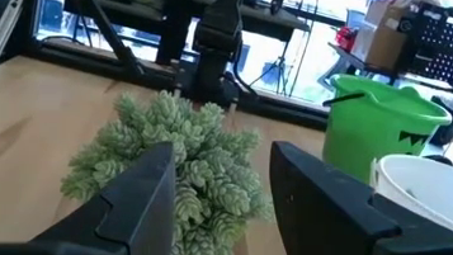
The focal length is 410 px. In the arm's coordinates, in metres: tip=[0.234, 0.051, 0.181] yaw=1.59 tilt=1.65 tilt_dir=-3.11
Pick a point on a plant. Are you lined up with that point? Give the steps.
Plant: at (222, 199)
Where the gripper would land if it went straight down: below the picture
Error right in the picture ≈ 0.037 m
Error up in the picture ≈ 0.141 m
Picture right, in the arm's axes = (cos(yaw), sin(yaw)) = (cos(1.59), sin(1.59)) = (-0.019, 1.000)
Picture up, in the arm's axes = (-sin(yaw), cos(yaw)) = (-1.000, -0.019)
Move = error right * picture right + error up * picture up = 0.037 * (-0.019, 1.000) + 0.141 * (-1.000, -0.019) = (-0.142, 0.034) m
Goal = tip + move = (0.234, 0.051) + (-0.142, 0.034) = (0.092, 0.085) m
Length of the move = sqrt((-0.142)^2 + 0.034^2) = 0.146 m
Lined up (within 0.02 m)? 0.146 >= 0.02, so no
